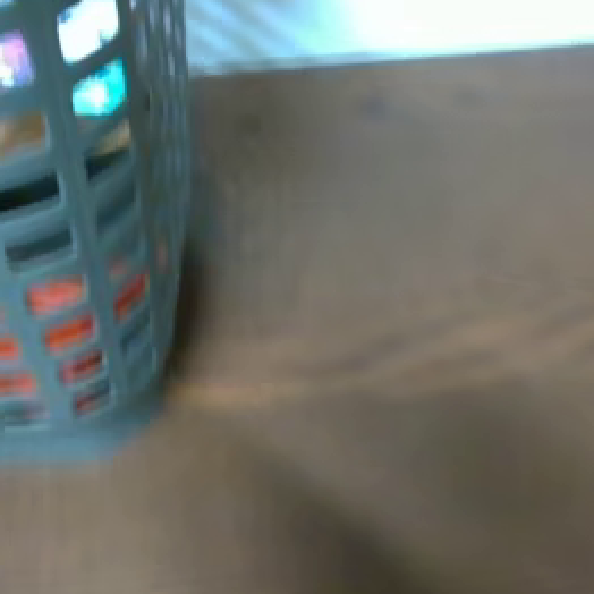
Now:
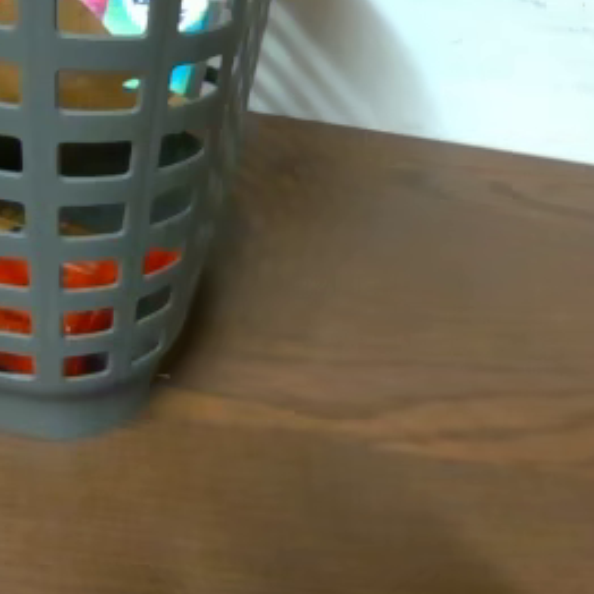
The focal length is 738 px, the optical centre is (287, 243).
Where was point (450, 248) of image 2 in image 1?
[417, 173]
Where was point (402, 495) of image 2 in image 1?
[402, 436]
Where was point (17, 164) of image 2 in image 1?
out of view
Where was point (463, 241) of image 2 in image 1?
[429, 162]
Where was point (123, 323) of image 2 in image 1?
[113, 360]
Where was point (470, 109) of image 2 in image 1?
[417, 17]
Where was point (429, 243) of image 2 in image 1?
[397, 173]
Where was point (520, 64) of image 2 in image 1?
out of view
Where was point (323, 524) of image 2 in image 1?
[335, 480]
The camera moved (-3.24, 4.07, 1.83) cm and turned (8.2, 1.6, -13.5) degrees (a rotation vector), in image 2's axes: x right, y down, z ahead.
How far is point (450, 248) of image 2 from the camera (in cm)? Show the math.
Match in image 1: (417, 173)
Lens distortion: small
Without the rotation = (417, 173) rotated by (-8.2, -1.6, 13.5) degrees = (396, 308)
Disparity in y = 308 − 248 = 60 px
Pixels from centre = 308 − 243 = 65 px
Depth = (focal length × move down − pixels from centre × move ahead) / disparity = (738 × 4.07 − 65 × 1.83) / 60 = (3003.66 − 118.95) / 60 = 2884.71 / 60 = 48.1 cm
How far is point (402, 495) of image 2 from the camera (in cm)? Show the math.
Match in image 1: (402, 436)
Lens distortion: small
Without the rotation = (402, 436) rotated by (-8.2, -1.6, 13.5) degrees = (323, 573)
Disparity in x = 323 − 402 = -79 px
Pixels from centre = 323 − 287 = 36 px
Depth = (focal length × move right − pixels from centre × move ahead) / disparity = (738 × (-3.24) − 36 × 1.83) / (-79) = (-2391.12 − 65.88) / (-79) = -2457 / (-79) = 31.1 cm
